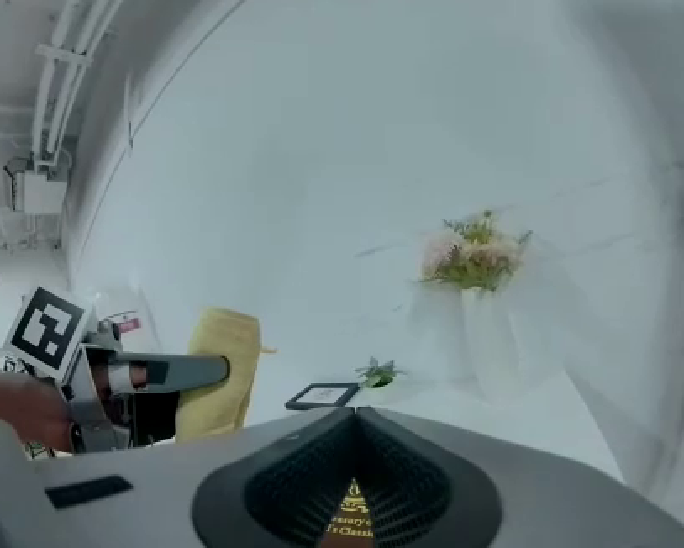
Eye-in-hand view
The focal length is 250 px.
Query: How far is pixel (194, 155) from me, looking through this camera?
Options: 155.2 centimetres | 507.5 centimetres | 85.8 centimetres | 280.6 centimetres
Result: 85.8 centimetres
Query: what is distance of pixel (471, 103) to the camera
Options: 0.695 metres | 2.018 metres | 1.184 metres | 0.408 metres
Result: 0.408 metres
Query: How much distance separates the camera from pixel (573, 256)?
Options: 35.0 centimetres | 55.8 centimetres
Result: 35.0 centimetres
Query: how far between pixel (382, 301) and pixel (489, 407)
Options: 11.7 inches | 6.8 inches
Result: 11.7 inches
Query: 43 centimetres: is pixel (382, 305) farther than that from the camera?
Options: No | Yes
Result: Yes
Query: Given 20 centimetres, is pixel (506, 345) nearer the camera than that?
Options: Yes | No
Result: No
